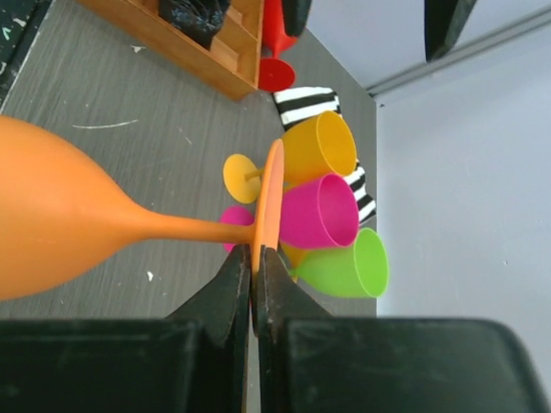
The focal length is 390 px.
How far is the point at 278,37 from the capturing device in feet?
2.100

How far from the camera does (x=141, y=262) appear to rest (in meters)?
0.428

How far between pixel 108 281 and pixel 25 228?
0.286 meters

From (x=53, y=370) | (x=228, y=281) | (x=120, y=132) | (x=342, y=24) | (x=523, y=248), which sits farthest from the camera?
(x=342, y=24)

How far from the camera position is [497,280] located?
69.7cm

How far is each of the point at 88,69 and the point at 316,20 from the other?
585 mm

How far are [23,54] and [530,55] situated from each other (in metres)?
0.892

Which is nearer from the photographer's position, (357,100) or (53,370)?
(53,370)

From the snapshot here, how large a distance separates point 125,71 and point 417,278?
64.2cm

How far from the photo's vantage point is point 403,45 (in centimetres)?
90.5

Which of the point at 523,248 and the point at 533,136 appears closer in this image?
the point at 523,248

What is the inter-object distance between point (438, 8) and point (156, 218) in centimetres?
14.5

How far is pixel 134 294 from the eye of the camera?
1.355 ft

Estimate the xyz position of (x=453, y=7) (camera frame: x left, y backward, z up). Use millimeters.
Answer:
(-71, -158, 79)

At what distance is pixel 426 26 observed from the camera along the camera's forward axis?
17.6 centimetres

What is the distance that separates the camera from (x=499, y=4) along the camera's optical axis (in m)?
0.797

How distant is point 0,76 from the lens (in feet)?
1.168

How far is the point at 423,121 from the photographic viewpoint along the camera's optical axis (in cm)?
91.9

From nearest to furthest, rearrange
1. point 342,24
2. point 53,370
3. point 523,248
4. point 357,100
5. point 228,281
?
1. point 53,370
2. point 228,281
3. point 523,248
4. point 342,24
5. point 357,100

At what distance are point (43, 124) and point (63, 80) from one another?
0.057 m

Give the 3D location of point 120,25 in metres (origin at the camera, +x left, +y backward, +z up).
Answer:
(0.186, -0.462, 0.217)

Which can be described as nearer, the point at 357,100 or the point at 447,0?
the point at 447,0

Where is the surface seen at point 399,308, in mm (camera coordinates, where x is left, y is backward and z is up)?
(-246, -792, -203)
